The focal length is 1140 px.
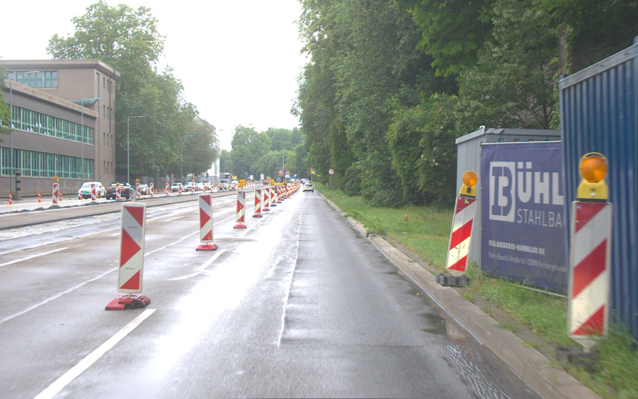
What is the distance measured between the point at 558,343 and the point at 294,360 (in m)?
2.26

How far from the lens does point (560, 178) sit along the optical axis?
13491mm

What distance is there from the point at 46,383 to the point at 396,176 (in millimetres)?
45959

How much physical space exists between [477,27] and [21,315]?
706 inches

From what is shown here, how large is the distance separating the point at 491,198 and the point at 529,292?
2605 millimetres

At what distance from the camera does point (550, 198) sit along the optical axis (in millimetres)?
13722

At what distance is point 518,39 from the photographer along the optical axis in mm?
23461

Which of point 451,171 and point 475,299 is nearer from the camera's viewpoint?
point 475,299

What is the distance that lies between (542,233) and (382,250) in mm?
11087

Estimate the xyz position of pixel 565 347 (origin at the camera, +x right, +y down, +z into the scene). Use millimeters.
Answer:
(1985, 1207, 9077)

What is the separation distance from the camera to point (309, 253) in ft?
77.4

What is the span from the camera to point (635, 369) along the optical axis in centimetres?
762

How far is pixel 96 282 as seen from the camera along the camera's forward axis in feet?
55.1

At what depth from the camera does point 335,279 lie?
17.6m

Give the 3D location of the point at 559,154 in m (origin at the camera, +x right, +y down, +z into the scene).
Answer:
(2.85, -0.48, 13.39)

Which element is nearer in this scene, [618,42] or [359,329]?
[359,329]

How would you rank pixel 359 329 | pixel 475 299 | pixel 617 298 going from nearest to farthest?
pixel 617 298, pixel 359 329, pixel 475 299

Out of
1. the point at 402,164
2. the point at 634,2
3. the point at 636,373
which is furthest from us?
the point at 402,164

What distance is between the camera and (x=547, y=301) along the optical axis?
1297 centimetres

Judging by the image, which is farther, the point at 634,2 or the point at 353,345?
the point at 634,2

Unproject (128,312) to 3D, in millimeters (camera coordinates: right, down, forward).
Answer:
(-2226, 1370, 13443)

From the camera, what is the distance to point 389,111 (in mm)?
53657

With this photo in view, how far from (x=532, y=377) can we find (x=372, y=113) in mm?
44113
